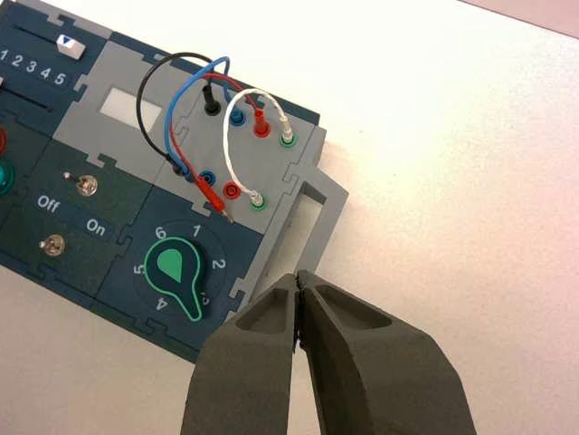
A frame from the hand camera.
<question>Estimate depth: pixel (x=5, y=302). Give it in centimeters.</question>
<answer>I'd say 37.4 cm.</answer>
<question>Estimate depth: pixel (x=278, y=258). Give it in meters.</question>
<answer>Around 0.359 m.</answer>
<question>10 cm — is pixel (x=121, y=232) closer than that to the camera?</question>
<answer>No.</answer>
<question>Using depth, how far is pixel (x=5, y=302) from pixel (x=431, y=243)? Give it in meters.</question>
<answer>Best guess: 0.429 m.</answer>
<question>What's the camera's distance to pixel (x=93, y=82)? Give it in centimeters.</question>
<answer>The camera is 32.0 cm from pixel (x=93, y=82).</answer>
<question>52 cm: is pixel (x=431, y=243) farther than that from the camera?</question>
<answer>No.</answer>
